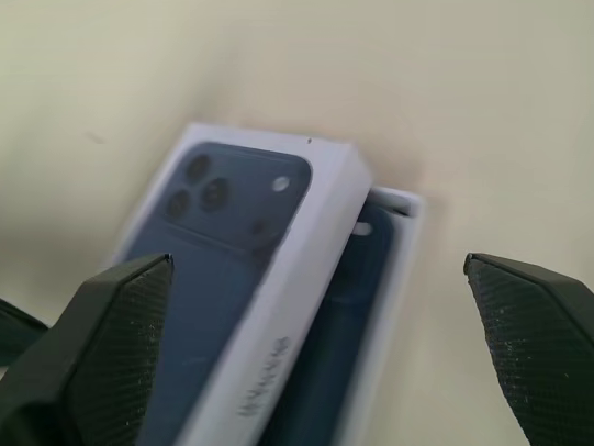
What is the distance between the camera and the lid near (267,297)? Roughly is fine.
6 inches, roughly.

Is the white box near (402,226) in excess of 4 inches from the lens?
yes

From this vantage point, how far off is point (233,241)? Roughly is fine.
Around 6 inches.

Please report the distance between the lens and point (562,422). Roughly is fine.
It's 3 inches away.

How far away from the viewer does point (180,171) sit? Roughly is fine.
It's roughly 8 inches from the lens.

